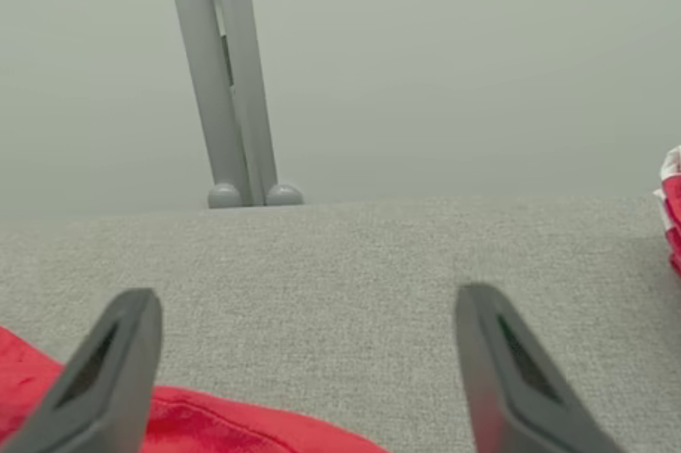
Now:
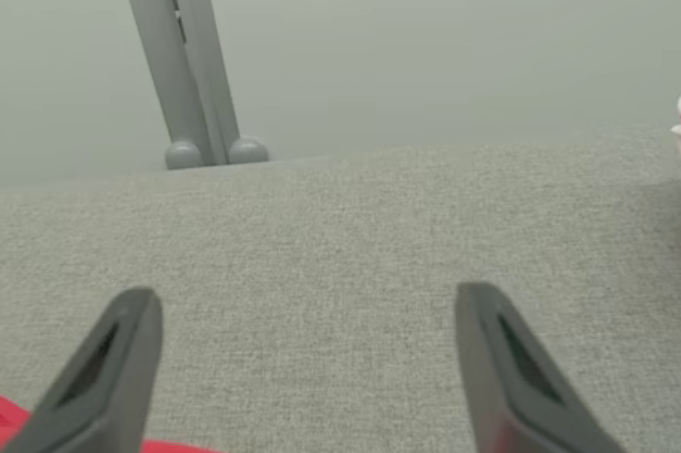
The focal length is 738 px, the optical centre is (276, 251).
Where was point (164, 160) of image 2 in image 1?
[207, 200]
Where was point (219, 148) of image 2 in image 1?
[258, 191]
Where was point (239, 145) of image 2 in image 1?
[276, 189]
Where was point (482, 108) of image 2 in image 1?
[499, 167]
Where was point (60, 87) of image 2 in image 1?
[118, 130]
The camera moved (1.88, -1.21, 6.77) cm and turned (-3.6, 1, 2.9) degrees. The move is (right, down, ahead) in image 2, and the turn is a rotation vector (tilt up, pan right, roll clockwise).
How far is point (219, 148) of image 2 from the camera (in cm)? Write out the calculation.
Same point in image 1: (258, 191)
Lens distortion: small
With the camera's turn undone = (258, 191) rotated by (3.6, -1, -2.9) degrees = (241, 145)
Disparity in x = 241 - 219 = 22 px
Pixels from centre = 241 - 276 = -35 px
Depth = (focal length * move right - pixels from centre * move ahead) / disparity = (738 * 1.88 - (-35) * 6.77) / 22 = (1387.44 - (-236.95)) / 22 = 1624.39 / 22 = 73.8 cm
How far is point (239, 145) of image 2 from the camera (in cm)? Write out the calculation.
Same point in image 1: (276, 189)
Lens distortion: small
With the camera's turn undone = (276, 189) rotated by (3.6, -1, -2.9) degrees = (259, 142)
Disparity in x = 259 - 239 = 20 px
Pixels from centre = 259 - 276 = -17 px
Depth = (focal length * move right - pixels from centre * move ahead) / disparity = (738 * 1.88 - (-17) * 6.77) / 20 = (1387.44 - (-115.09)) / 20 = 1502.53 / 20 = 75.1 cm
